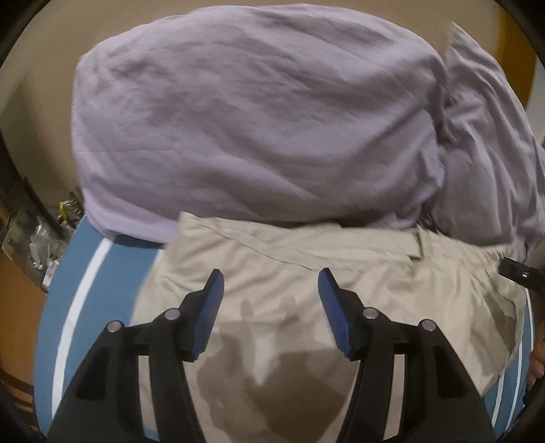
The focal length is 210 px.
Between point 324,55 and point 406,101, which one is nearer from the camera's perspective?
point 324,55

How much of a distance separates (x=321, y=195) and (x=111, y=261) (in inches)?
13.00

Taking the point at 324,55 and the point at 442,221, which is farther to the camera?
the point at 442,221

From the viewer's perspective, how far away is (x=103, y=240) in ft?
0.937

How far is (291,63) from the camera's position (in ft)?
0.504

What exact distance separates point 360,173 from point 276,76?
0.459ft

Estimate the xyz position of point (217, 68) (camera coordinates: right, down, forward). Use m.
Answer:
(-0.052, -0.149, 0.157)

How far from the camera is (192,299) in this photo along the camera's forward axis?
88 mm

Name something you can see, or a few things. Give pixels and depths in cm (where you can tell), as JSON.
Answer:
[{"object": "beige garment", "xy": [306, 272]}, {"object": "lavender bedding", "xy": [255, 129], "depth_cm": 19.1}]

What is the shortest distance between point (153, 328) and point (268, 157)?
182 millimetres

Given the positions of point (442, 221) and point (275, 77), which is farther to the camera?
point (442, 221)

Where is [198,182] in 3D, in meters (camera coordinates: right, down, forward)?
(-0.082, -0.046, 0.225)

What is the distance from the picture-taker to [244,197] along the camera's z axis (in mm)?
237

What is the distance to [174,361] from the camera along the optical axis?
0.052m

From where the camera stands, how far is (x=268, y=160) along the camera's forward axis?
0.208 metres

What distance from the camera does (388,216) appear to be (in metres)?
0.288

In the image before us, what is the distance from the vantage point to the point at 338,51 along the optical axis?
5.77 inches
